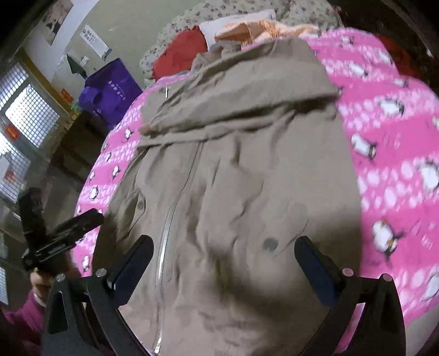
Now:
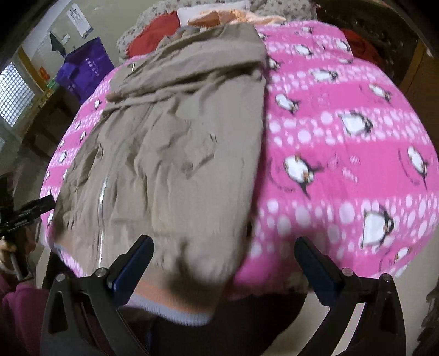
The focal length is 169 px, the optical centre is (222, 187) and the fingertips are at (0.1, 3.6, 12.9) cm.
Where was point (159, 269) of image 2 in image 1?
out of view
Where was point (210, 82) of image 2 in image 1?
[277, 119]
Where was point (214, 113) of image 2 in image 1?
[293, 166]
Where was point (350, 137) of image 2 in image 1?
[428, 195]
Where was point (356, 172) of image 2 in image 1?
[433, 239]
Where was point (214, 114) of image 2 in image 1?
[292, 168]
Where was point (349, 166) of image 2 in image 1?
[428, 232]
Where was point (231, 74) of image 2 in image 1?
[301, 108]
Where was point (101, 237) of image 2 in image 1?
[162, 315]
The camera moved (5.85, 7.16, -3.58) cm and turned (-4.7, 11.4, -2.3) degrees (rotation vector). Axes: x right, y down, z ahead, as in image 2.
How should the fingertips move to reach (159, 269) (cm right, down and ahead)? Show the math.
Same point in image 1: out of view, so can't triangulate
Depth ≈ 14.4 cm
Right of the camera ≈ -6.2 cm
Down from the camera ≈ 8.0 cm
Offset = (right, down, depth) − fingertips = (-6.2, 8.0, 14.4) − (0.1, 3.6, 12.9) = (-6.3, 4.4, 1.5) cm
Between the fingers? no
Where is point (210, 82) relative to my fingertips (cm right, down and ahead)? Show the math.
Same point in image 1: (277, 119)
Lens distortion: too large to triangulate
Depth ≈ 24.5 cm
Right of the camera ≈ -2.0 cm
Down from the camera ≈ -17.7 cm
Offset = (right, down, depth) − fingertips = (-2.0, -17.7, 24.5) − (0.1, 3.6, 12.9) = (-2.1, -21.3, 11.6) cm
Between the fingers? no
